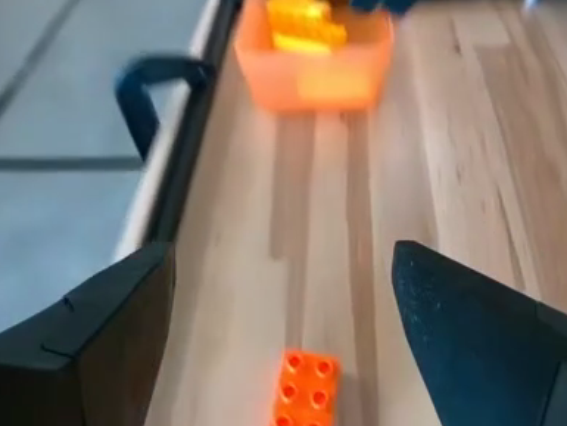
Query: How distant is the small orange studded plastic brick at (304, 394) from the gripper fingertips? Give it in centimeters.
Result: 17.1 cm
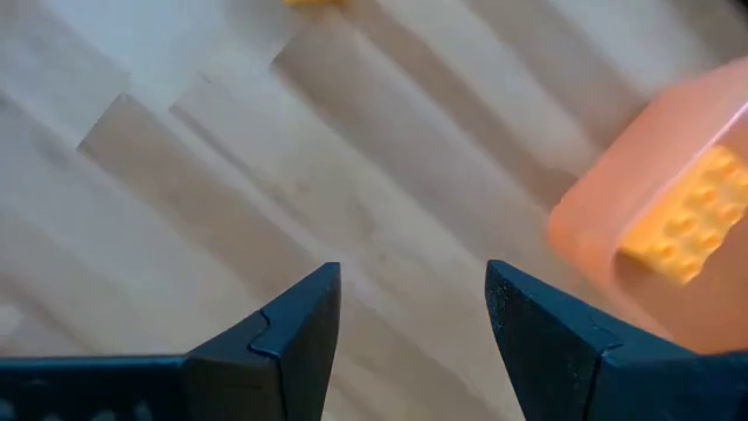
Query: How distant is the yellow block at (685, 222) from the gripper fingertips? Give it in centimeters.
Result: 16.1 cm
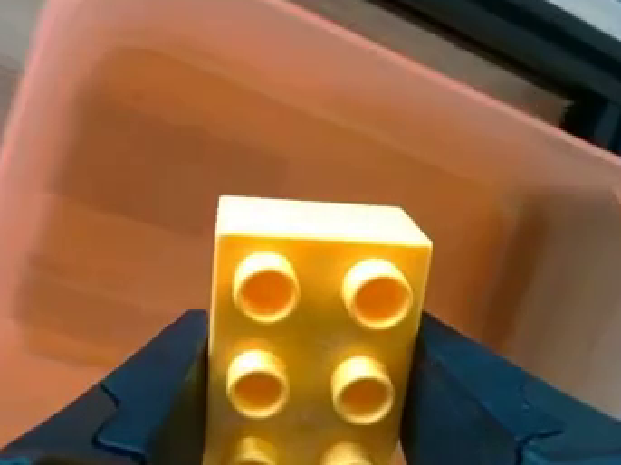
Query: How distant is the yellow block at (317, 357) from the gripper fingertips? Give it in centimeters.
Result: 2.0 cm
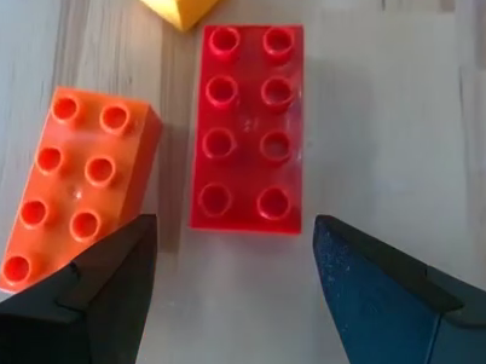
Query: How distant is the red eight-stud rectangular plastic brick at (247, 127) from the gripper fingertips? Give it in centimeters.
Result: 3.1 cm
